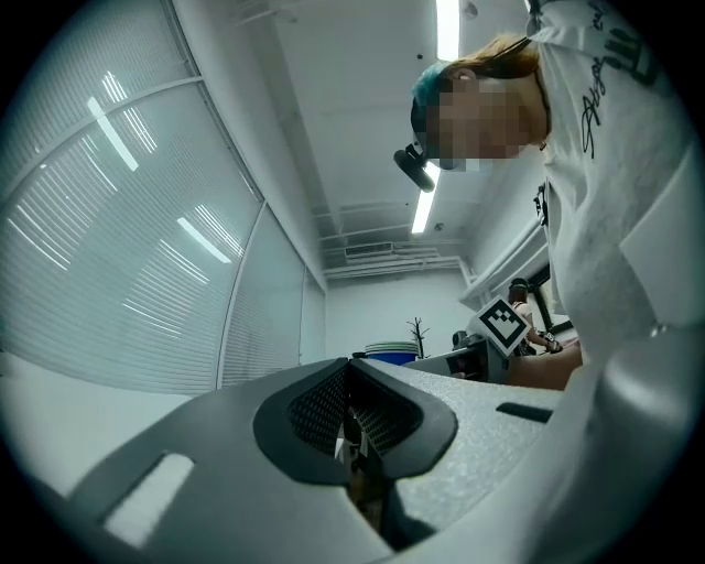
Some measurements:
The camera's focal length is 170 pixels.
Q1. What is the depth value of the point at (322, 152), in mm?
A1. 1906 millimetres

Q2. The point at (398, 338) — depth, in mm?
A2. 2895 millimetres

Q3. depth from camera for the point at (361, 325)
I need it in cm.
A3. 310.3 centimetres

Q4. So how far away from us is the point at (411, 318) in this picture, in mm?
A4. 3065 millimetres

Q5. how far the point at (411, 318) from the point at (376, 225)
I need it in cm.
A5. 196.9 centimetres

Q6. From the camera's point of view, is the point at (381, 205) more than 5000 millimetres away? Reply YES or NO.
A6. NO

